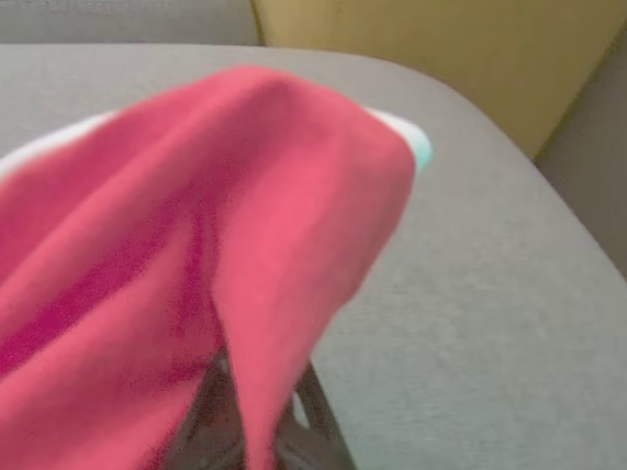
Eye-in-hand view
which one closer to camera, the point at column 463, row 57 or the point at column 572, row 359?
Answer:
the point at column 572, row 359
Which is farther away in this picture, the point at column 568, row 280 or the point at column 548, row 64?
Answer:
the point at column 548, row 64
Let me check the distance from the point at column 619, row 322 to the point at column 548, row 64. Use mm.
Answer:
352 millimetres
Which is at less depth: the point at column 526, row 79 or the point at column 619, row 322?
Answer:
the point at column 619, row 322
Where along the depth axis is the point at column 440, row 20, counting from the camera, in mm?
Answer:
460 millimetres
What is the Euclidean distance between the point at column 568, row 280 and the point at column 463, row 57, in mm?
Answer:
289 millimetres
